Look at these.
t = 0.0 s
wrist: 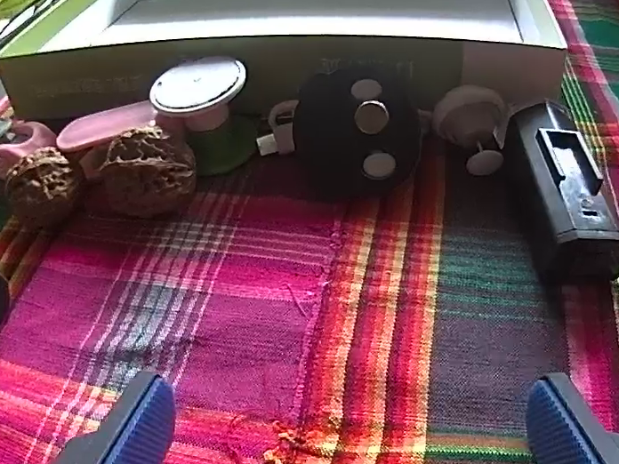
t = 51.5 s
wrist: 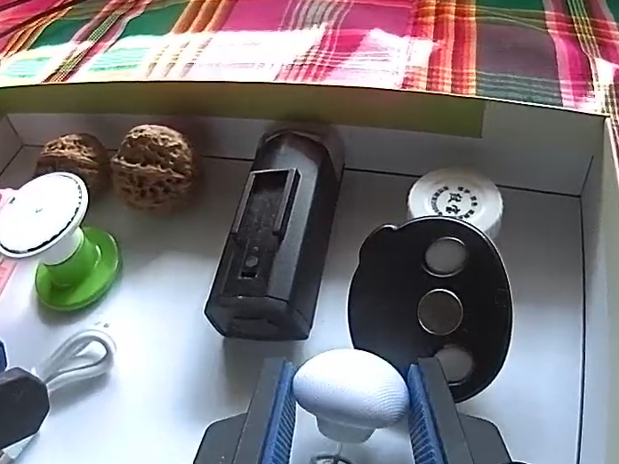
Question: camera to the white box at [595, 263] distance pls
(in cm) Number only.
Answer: 13.7

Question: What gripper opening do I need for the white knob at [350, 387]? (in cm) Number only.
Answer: 2.1

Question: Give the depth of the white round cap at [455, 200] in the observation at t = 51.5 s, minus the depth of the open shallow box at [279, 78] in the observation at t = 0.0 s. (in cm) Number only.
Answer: -4.7

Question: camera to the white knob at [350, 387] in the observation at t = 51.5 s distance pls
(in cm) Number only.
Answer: 10.9

